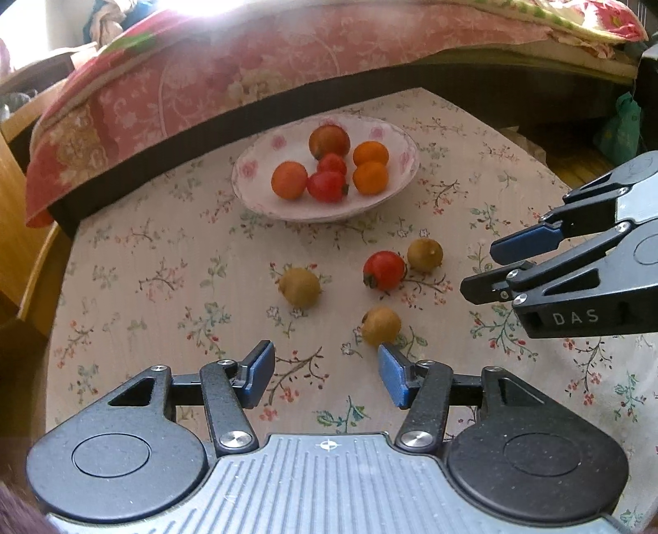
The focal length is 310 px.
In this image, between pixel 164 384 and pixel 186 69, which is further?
pixel 186 69

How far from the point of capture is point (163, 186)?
0.35 m

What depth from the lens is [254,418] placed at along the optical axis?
6.90 inches

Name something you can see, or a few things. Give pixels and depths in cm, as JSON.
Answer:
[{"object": "red tomato", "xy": [383, 270], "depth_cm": 20.5}, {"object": "tablecloth", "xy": [165, 288], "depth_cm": 24.8}, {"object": "bed", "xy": [288, 62], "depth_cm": 32.9}, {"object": "floral beige counter", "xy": [165, 263], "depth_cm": 26.6}, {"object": "white bowl", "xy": [401, 181], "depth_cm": 25.4}]

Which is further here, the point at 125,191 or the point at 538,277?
the point at 125,191

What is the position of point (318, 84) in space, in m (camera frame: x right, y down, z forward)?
(-0.014, -0.265, 0.362)

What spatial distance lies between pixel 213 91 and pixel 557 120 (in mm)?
809

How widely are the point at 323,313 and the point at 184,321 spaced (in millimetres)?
112

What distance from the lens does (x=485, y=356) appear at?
7.08 inches

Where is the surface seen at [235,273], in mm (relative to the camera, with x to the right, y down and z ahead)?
(-77, -4, 248)

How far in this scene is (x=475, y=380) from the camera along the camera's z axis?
9.7 centimetres

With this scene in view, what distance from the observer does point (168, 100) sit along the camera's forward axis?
309mm

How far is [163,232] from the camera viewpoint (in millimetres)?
294

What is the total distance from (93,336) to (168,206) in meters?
0.17

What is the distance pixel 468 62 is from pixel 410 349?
509mm

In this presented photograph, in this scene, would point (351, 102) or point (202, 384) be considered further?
point (351, 102)

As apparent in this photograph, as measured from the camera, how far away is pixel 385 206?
27.2 centimetres

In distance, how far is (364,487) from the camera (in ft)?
0.15
